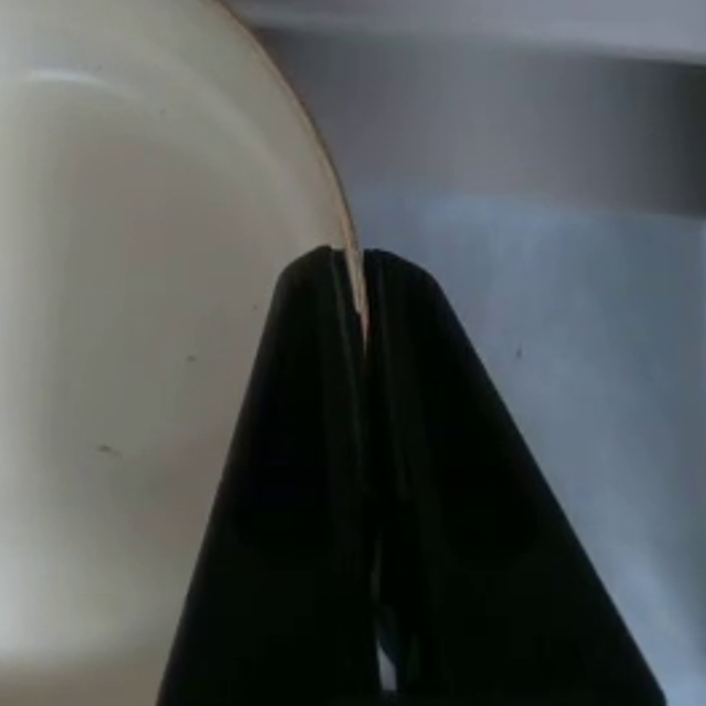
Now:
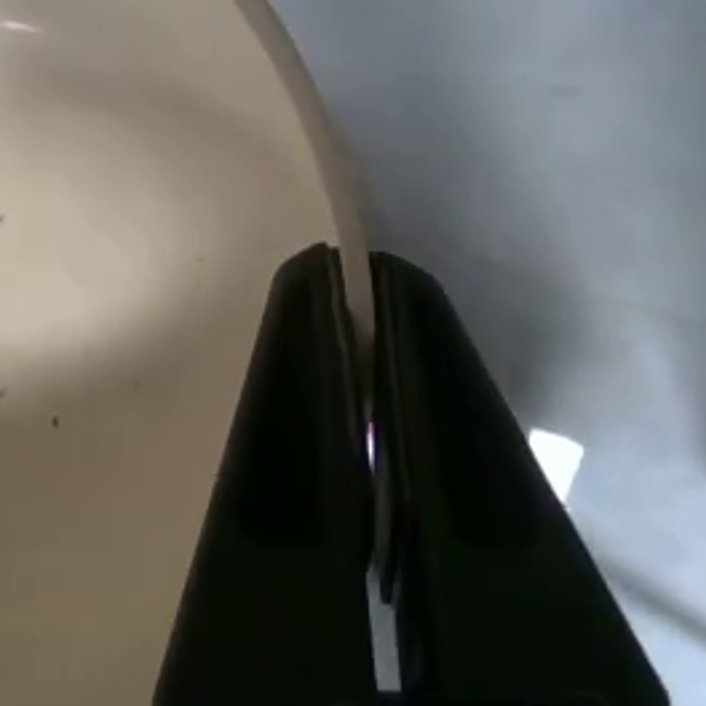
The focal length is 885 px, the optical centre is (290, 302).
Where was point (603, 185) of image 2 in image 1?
[564, 437]
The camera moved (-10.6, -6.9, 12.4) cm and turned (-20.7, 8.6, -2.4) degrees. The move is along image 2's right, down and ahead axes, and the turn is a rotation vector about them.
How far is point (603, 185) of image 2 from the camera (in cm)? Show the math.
Match in image 1: (564, 437)
Lens distortion: small
Corrected for the turn = (564, 437) rotated by (20.7, -8.6, 2.4) degrees = (425, 122)
Disparity in x = 425 − 603 = -178 px
Pixels from centre = 425 − 290 = 135 px
Depth = (focal length × move right − pixels from centre × move ahead) / disparity = (885 × (-10.6) − 135 × 12.4) / (-178) = (-9381 − 1674) / (-178) = -11055 / (-178) = 62.1 cm
